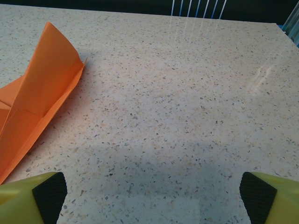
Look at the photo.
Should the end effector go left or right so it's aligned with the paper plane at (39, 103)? Left.
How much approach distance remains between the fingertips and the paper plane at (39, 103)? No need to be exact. 10cm.
